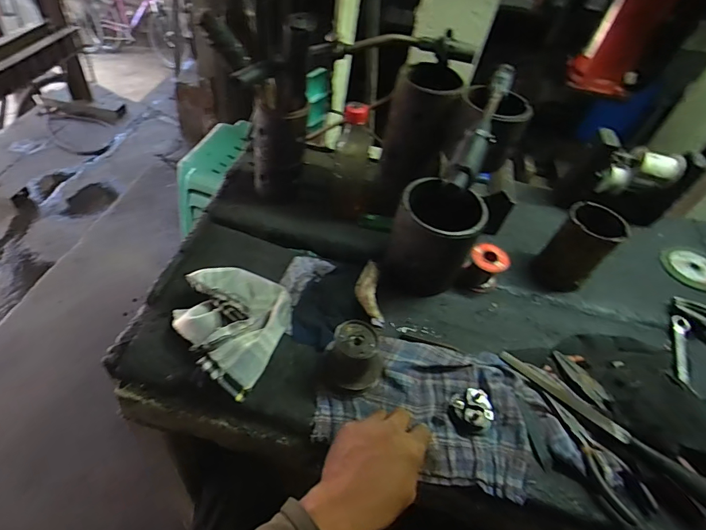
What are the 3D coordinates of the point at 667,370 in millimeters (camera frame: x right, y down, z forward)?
(409, 138, 584)

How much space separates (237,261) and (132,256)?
4.045 ft

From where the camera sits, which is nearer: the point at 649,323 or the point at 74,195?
the point at 649,323

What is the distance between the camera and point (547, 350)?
58.2 cm

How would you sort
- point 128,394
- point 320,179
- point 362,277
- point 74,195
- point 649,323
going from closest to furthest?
point 128,394
point 362,277
point 649,323
point 320,179
point 74,195

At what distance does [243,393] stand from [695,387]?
0.587 meters

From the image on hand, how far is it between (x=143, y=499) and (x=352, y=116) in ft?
3.768

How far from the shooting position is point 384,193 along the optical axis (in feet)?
2.277

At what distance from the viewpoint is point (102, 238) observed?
66.71 inches

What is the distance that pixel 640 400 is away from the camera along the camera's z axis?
1.724ft

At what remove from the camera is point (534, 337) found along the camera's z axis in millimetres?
603

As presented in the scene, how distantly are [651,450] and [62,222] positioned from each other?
260.9 cm

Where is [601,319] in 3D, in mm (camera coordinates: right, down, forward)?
(366, 81, 651)

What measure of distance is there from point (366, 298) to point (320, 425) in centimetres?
17.7

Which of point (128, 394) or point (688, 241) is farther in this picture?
point (688, 241)

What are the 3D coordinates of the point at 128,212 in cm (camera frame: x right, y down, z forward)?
(-113.2, -26.5, 195.4)

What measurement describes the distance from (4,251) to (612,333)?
2.517 metres

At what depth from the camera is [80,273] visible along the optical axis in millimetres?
1566

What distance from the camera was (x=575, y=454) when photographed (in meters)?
0.479

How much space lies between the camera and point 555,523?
469 millimetres

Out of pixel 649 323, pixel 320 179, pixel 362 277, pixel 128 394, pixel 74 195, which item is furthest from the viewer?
pixel 74 195

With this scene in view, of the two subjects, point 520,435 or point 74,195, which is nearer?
point 520,435

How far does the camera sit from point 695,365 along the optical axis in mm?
611
